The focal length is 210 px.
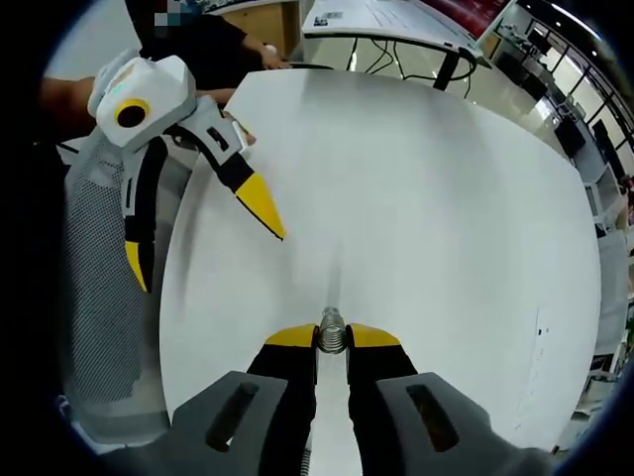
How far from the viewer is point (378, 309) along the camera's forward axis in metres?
0.202

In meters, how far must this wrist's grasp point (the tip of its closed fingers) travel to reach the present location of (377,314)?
0.094

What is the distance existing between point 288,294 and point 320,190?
122 millimetres

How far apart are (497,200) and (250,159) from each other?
378 mm

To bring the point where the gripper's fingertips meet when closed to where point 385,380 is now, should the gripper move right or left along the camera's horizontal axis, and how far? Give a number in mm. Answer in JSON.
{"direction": "right", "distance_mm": 17}

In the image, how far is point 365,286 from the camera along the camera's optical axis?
210 millimetres

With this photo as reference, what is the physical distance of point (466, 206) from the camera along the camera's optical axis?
0.788 feet

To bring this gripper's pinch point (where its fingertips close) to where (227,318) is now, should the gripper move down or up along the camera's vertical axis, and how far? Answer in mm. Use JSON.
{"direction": "down", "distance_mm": 32}

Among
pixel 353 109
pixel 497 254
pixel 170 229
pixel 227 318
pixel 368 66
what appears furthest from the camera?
pixel 368 66

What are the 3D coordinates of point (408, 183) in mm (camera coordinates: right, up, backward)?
(107, 63, -248)

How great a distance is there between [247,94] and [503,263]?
1.663 ft

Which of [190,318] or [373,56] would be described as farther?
[373,56]

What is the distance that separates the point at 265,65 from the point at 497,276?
100.3cm

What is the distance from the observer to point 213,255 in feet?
0.715

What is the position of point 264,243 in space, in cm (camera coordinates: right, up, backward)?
(-6.7, -1.2, -22.3)

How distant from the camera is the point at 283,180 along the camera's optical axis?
0.247m

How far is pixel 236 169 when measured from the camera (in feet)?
0.444

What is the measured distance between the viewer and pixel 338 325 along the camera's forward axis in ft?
0.374

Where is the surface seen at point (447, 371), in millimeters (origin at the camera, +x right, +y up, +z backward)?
(145, -164, -176)

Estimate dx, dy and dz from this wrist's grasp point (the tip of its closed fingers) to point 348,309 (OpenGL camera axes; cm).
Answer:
(2.0, -1.7, -7.7)

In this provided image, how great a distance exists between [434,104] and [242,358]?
499 millimetres

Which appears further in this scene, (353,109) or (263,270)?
(353,109)

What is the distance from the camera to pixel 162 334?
0.606ft

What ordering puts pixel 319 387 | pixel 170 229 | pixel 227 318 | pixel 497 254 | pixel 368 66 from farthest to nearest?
pixel 368 66 > pixel 170 229 > pixel 497 254 > pixel 227 318 > pixel 319 387

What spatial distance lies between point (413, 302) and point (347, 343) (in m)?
0.133

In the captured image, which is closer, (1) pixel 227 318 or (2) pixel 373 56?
(1) pixel 227 318

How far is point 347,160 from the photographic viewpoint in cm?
25.7
